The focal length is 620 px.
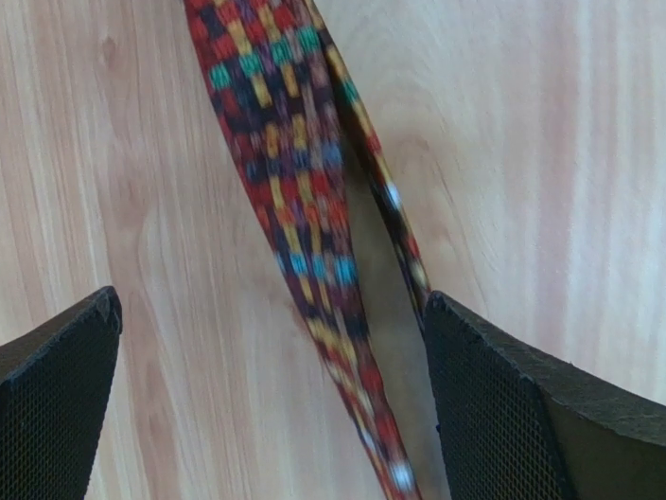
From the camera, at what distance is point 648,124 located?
182 mm

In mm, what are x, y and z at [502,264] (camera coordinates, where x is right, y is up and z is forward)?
(52, -4, 197)

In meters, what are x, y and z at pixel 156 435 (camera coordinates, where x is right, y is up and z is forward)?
(-0.067, -0.070, 0.229)

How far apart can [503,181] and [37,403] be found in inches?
5.71

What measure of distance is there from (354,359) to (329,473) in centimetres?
5.2

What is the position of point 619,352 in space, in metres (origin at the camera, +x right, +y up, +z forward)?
(0.088, -0.032, 0.201)

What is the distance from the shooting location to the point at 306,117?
0.18m

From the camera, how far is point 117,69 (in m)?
0.19

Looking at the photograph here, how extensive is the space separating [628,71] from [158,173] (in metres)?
0.14

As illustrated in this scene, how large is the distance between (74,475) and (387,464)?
0.404 feet

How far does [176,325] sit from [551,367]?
0.478 ft

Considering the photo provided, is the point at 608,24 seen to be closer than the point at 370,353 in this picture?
Yes

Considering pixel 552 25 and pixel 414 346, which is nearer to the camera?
pixel 552 25

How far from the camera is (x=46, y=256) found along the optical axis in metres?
0.21

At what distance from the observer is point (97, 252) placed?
21.2 cm

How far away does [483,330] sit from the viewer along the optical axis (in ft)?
0.39

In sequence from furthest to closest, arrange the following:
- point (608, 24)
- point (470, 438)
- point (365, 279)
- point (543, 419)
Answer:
point (365, 279) > point (608, 24) > point (470, 438) > point (543, 419)

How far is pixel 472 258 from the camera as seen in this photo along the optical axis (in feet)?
0.65

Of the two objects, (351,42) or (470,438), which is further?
(351,42)

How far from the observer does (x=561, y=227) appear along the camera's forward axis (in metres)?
0.19

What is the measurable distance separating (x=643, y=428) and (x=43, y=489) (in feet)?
0.29

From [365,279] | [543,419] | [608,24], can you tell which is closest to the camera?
[543,419]

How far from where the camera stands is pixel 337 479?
0.23m
